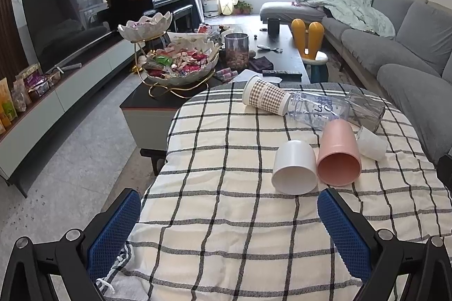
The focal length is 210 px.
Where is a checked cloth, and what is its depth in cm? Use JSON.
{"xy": [224, 259], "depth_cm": 23.7}
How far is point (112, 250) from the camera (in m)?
0.068
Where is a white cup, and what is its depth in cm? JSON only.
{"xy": [294, 173], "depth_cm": 28.1}
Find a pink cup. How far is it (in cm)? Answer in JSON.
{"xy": [339, 162], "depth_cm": 31.2}
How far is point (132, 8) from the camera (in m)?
1.924
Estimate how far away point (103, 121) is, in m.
1.373
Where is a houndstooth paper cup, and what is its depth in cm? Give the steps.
Location: (261, 94)
Opposite edges: (244, 88), (288, 102)
Apparent size = √((288 - 244)² + (102 - 88)²) = 46 px
Physical size ≈ 9.8 cm
Depth = focal length × physical size / apparent size = 210 × 9.8 / 46 = 44.7 cm
